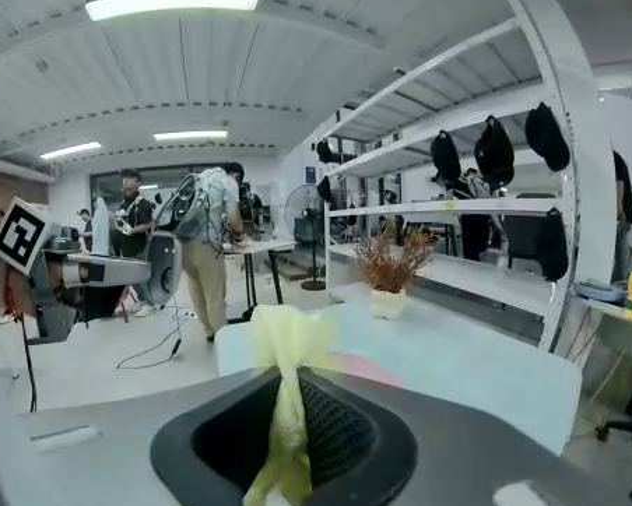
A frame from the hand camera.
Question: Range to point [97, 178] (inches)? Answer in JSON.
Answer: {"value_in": 131.6}

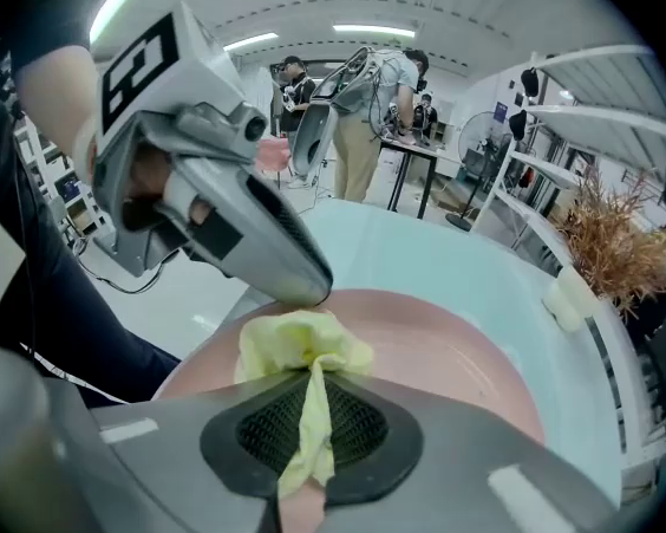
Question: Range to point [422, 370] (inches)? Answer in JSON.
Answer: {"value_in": 4.6}

